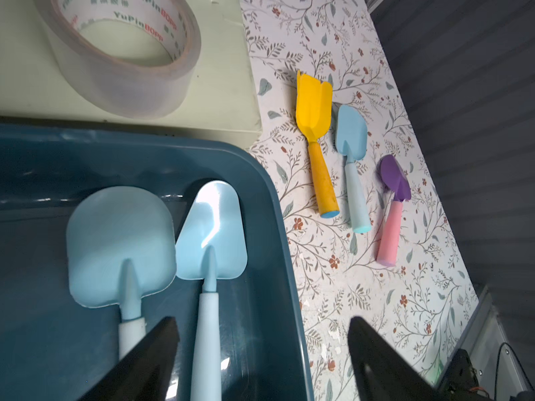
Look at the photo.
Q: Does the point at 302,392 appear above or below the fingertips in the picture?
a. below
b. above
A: a
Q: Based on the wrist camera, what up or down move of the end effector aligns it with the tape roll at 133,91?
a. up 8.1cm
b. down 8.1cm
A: a
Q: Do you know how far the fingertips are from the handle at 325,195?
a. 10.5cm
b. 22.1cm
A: b
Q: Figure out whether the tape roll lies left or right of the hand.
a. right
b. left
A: b
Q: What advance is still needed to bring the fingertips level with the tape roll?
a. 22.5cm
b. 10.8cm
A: b
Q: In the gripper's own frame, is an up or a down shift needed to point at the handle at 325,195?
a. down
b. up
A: a
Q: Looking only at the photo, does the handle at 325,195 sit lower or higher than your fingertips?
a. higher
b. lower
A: a
